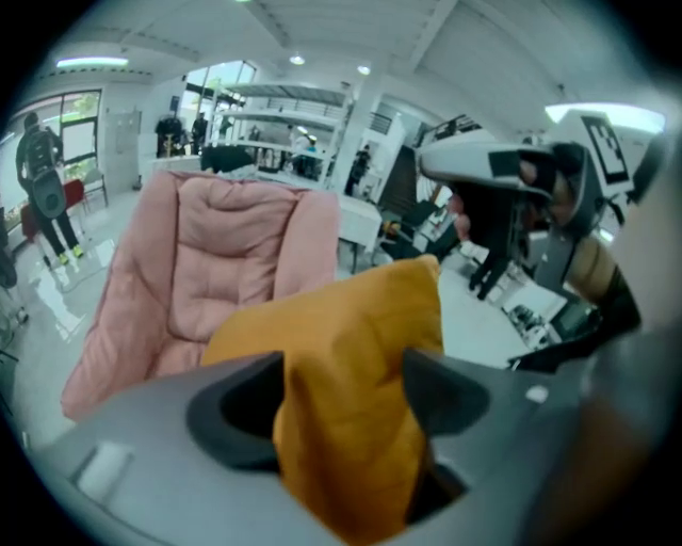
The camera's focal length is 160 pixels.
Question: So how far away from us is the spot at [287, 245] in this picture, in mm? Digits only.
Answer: 427

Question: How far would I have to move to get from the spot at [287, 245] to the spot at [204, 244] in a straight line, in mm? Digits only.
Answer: 255

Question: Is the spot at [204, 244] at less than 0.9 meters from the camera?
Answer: yep

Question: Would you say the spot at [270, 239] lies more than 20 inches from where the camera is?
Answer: nope

